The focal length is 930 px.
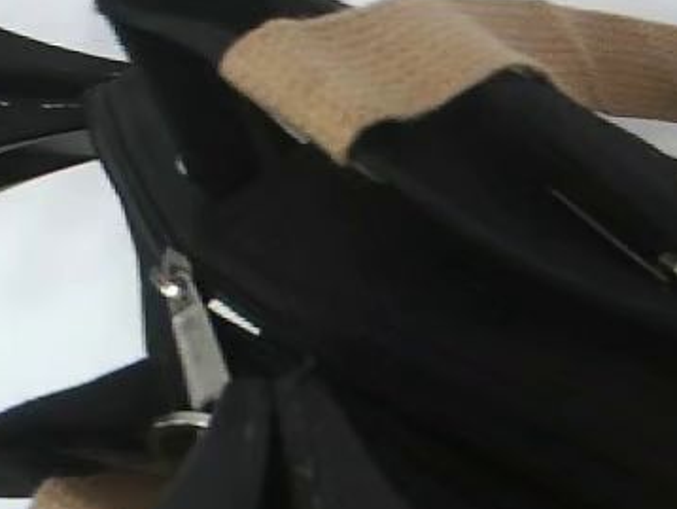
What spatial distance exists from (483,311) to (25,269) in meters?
0.288

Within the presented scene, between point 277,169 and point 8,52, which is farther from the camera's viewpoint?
point 8,52

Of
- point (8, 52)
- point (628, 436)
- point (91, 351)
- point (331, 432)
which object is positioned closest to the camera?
point (331, 432)

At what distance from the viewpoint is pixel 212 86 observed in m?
0.165

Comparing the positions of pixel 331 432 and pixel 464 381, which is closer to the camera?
pixel 331 432

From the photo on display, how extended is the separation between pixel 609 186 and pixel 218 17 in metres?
0.078

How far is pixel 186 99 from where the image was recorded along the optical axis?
0.163 m

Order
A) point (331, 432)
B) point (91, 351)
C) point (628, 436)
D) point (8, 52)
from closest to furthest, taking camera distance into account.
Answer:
1. point (331, 432)
2. point (628, 436)
3. point (8, 52)
4. point (91, 351)

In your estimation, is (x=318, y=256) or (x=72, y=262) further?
(x=72, y=262)

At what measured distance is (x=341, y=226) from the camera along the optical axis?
0.483ft

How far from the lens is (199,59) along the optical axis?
163 mm

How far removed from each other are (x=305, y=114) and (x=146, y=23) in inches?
1.43

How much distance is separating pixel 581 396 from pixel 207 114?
7.9cm

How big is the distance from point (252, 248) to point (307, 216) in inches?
0.40

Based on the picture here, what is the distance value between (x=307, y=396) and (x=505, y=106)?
0.256ft

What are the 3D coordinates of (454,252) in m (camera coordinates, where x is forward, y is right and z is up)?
(0.145, 0.018, 0.000)

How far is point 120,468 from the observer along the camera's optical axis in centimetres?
16.5

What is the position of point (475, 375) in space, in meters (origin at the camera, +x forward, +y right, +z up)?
(0.139, 0.020, -0.018)

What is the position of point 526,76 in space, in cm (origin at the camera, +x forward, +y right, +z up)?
(17.6, 3.5, 3.3)

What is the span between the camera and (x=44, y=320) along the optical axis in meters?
0.379

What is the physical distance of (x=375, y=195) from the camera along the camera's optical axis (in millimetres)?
149

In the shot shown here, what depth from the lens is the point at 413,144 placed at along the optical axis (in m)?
0.149

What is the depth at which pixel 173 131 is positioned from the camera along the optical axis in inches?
6.38
